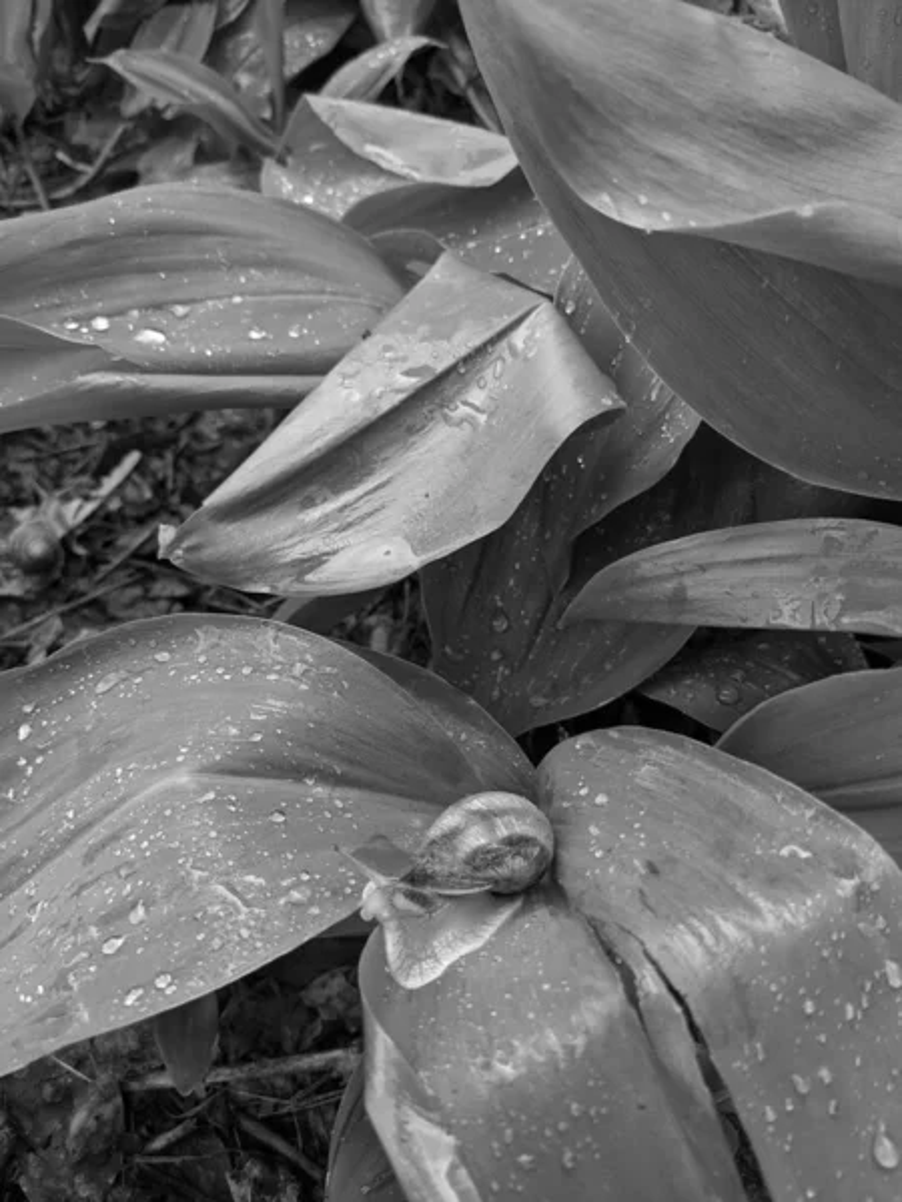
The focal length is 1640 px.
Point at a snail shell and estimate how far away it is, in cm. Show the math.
Pixel: (484, 848)
Edges: (401, 878), (550, 828)
Apparent size = sqrt((550 - 401)**2 + (878 - 828)**2) = 157 px
Physical size ~ 3.1 cm
Distance from the camera = focal length * physical size / apparent size = 1640 * 3.1 / 157 = 32.4 cm
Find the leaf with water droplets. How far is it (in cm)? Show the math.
Pixel: (403, 443)
Edges: (203, 575), (568, 327)
Apparent size = sqrt((568 - 203)**2 + (575 - 327)**2) = 441 px
Physical size ~ 9.5 cm
Distance from the camera = focal length * physical size / apparent size = 1640 * 9.5 / 441 = 35.3 cm
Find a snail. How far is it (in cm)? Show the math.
Pixel: (454, 882)
Edges: (385, 944), (538, 808)
Apparent size = sqrt((538 - 385)**2 + (944 - 808)**2) = 205 px
Physical size ~ 4.0 cm
Distance from the camera = focal length * physical size / apparent size = 1640 * 4.0 / 205 = 32.0 cm
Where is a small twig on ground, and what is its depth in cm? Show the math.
Pixel: (259, 1068)
Edges: (123, 1086), (359, 1056)
Apparent size = sqrt((359 - 123)**2 + (1086 - 1056)**2) = 238 px
Physical size ~ 6.1 cm
Distance from the camera = focal length * physical size / apparent size = 1640 * 6.1 / 238 = 42.0 cm
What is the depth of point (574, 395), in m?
0.350
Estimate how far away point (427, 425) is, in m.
0.357
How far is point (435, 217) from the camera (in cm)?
45.3
